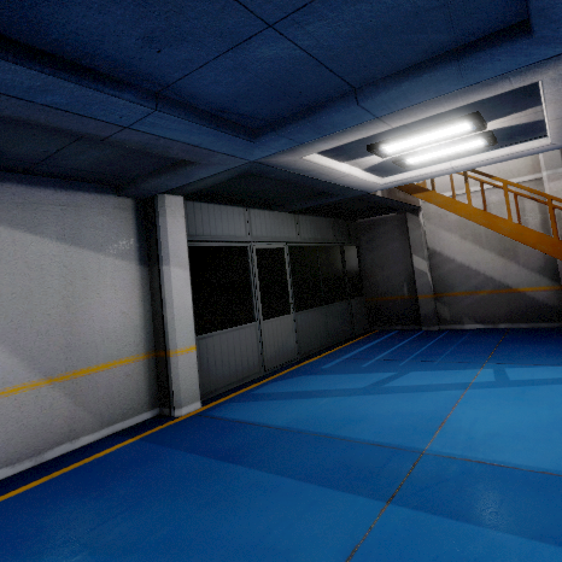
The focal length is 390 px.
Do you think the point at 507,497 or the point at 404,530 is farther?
the point at 507,497

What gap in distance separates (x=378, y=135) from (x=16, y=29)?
166 inches

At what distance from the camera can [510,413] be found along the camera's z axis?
5.17 meters

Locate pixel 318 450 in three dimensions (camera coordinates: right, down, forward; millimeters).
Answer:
(472, 2001, 4864)

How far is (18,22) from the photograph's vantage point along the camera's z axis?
8.08 ft

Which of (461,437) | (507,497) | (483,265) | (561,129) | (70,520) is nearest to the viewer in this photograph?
(507,497)

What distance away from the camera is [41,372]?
18.5 feet

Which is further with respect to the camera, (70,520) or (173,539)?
(70,520)

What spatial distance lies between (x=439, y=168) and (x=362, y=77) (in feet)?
13.7

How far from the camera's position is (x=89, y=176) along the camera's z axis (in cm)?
592

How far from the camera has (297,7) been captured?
2.52 m

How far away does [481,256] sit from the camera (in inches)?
432

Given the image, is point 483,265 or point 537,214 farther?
point 483,265

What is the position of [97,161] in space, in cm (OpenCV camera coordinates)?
(-251, -167, 526)

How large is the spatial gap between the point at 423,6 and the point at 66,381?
629cm

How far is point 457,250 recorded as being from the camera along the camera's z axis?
1135 cm

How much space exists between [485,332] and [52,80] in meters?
11.1

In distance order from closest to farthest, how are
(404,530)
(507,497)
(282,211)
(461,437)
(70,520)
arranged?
1. (404,530)
2. (507,497)
3. (70,520)
4. (461,437)
5. (282,211)

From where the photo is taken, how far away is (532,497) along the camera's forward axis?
343 cm

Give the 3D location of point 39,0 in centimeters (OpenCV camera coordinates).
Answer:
(-149, -174, 229)

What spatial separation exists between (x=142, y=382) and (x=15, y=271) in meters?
2.64

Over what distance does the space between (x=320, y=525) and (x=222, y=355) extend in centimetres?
476

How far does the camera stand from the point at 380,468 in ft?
14.0
